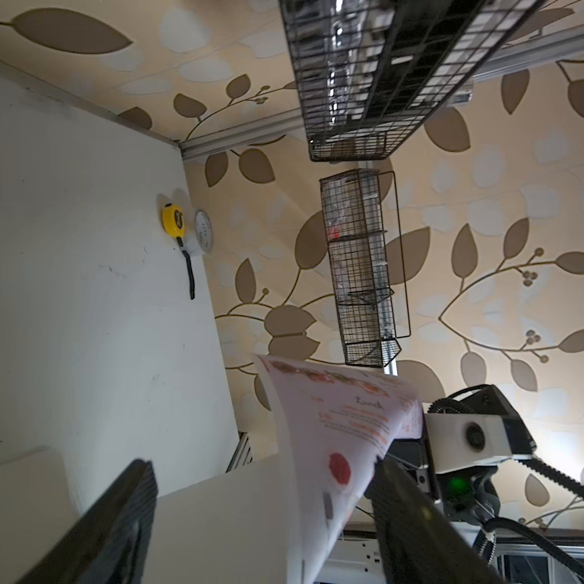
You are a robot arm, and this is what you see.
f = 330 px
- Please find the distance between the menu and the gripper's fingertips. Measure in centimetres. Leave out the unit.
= 12.9
